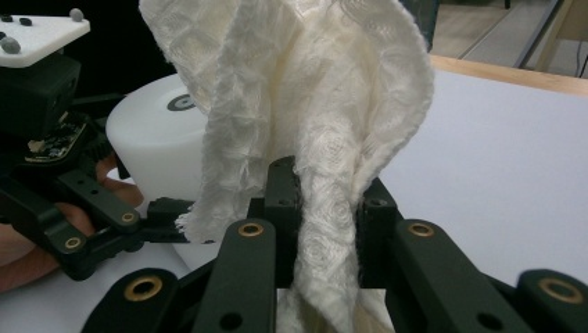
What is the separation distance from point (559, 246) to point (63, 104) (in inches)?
12.09

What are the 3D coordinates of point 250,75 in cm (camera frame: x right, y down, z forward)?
(-1.3, -2.7, 8.8)

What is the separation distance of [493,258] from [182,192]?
19.8cm

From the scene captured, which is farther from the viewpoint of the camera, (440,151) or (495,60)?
(495,60)

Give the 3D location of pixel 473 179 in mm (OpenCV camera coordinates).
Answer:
(150, 11, 250)

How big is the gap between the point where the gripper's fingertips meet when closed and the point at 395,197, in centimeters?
15.3

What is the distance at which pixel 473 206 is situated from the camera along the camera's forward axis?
0.753 ft

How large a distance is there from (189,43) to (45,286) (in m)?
0.234

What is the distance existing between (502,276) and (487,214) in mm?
51

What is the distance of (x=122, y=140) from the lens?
0.143 m

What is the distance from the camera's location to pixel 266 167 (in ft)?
0.327

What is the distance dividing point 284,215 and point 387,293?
0.034 meters

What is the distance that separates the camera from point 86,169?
0.161 meters

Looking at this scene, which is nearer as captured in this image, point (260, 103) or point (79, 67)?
point (260, 103)

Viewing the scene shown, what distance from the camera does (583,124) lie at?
0.286 meters

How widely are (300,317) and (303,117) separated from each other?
5.6 centimetres

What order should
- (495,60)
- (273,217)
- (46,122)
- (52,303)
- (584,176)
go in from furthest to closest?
(495,60) → (584,176) → (52,303) → (46,122) → (273,217)

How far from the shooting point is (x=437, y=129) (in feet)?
1.003

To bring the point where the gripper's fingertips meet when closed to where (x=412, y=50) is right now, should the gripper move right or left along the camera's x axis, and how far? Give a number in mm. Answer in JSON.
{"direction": "right", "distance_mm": 23}

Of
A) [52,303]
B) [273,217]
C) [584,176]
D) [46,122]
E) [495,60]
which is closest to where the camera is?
[273,217]

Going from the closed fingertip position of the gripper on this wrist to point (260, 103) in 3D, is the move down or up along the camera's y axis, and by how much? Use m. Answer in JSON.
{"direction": "up", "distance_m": 0.026}

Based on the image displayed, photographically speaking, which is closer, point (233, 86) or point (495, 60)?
point (233, 86)

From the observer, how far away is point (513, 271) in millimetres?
188

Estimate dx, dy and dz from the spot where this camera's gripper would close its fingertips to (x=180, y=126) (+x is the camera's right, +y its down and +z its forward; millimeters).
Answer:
(-64, -26, 36)

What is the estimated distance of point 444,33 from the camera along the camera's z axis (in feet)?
7.459

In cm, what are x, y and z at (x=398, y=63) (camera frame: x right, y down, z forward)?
(2.9, -2.8, 8.3)

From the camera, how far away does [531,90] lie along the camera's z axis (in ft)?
1.118
